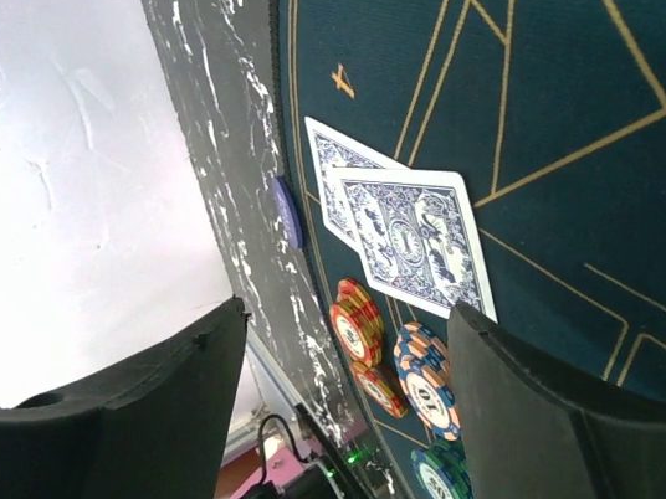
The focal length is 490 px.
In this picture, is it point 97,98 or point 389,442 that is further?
point 97,98

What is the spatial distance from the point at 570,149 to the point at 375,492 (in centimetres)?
41.8

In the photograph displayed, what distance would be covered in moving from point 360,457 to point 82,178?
0.411 meters

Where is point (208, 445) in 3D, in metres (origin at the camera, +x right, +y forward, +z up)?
(-0.029, 0.113, -0.045)

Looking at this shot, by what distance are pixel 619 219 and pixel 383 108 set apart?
0.091m

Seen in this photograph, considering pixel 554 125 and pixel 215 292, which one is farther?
pixel 215 292

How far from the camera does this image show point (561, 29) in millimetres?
103

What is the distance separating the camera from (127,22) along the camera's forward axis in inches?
19.00

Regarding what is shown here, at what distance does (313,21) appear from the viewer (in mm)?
190

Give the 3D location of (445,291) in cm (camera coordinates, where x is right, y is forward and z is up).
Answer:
(4.4, 18.8, -1.6)

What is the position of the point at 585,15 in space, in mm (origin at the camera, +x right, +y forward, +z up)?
(52, 97, 48)

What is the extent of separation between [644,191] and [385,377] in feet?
0.606

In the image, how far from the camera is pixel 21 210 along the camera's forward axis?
52.2 centimetres

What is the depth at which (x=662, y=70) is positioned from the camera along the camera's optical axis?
0.089m

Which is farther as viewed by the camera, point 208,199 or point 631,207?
point 208,199

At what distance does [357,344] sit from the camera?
26.4 centimetres

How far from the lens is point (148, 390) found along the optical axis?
81 millimetres

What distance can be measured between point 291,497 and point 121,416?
0.512 meters

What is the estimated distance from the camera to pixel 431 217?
0.577 ft

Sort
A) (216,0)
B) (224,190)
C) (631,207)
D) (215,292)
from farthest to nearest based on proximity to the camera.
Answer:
1. (215,292)
2. (224,190)
3. (216,0)
4. (631,207)

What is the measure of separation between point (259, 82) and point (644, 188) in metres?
0.223

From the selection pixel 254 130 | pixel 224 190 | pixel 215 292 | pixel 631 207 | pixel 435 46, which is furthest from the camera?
pixel 215 292

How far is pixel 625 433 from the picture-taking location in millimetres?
53
